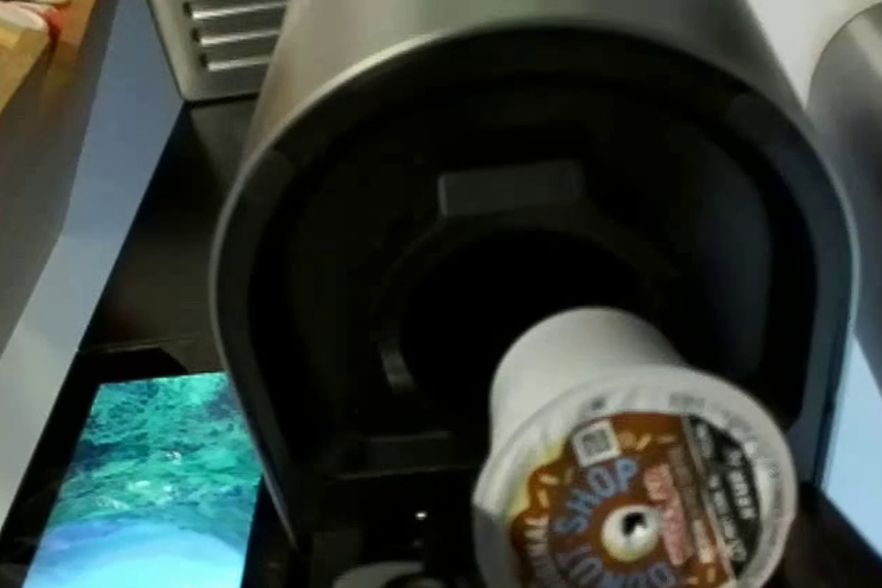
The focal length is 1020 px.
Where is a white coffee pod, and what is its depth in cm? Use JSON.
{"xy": [638, 474], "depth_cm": 14.7}
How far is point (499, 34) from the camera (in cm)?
15.4
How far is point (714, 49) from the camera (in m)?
0.156
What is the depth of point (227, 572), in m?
0.243
